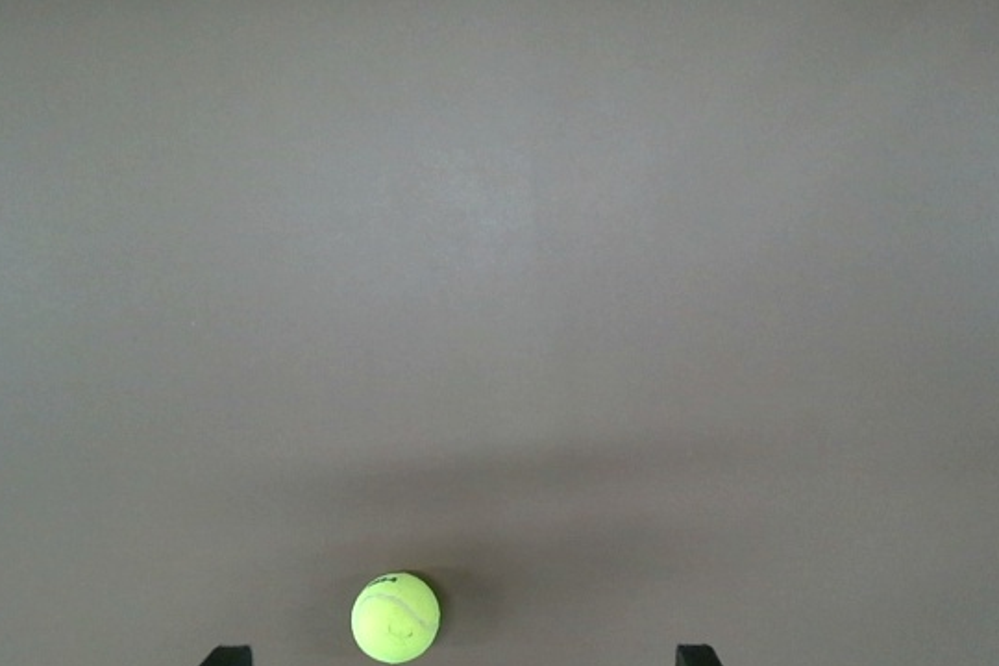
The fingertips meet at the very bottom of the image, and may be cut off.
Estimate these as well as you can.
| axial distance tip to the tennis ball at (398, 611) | 15.2 inches |
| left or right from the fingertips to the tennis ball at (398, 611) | Left |
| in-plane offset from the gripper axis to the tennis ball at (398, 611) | 3.1 inches left, then 5.8 inches down |
